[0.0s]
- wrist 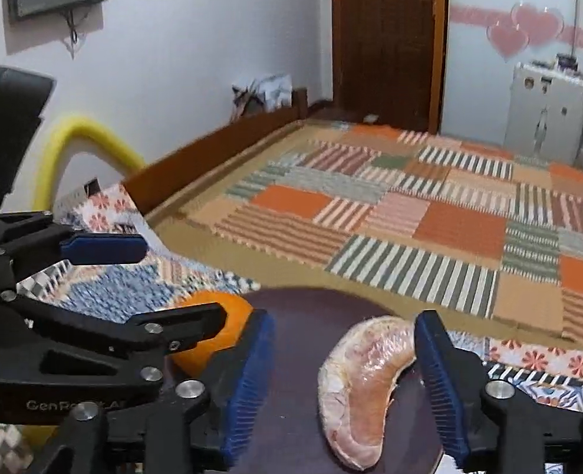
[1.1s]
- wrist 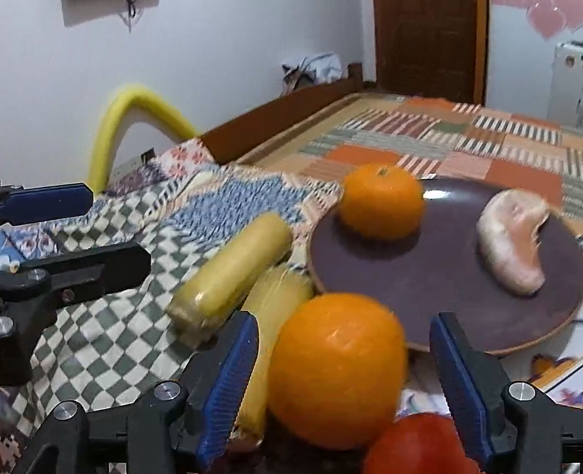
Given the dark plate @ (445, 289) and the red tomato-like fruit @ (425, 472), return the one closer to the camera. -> the red tomato-like fruit
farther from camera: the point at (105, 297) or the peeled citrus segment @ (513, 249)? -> the point at (105, 297)
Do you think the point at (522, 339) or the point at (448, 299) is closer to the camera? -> the point at (522, 339)
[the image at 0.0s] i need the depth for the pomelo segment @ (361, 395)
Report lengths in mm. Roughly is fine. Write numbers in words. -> one hundred ninety-two millimetres
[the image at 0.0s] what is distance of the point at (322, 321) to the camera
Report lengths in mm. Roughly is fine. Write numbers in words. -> two hundred fifty-nine millimetres
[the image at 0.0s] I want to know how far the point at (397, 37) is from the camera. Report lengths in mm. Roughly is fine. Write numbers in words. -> two thousand two hundred thirty-five millimetres
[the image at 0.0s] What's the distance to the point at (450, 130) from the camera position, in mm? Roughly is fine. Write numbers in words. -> one thousand eight hundred sixty-one millimetres
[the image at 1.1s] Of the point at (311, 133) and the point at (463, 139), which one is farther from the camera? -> the point at (311, 133)
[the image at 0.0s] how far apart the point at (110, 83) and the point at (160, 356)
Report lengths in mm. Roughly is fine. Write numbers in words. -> one thousand four hundred forty-six millimetres
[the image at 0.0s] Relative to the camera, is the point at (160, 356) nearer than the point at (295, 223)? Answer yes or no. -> yes
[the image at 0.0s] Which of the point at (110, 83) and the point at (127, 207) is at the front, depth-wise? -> the point at (127, 207)
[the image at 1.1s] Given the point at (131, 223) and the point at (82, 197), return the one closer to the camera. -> the point at (82, 197)
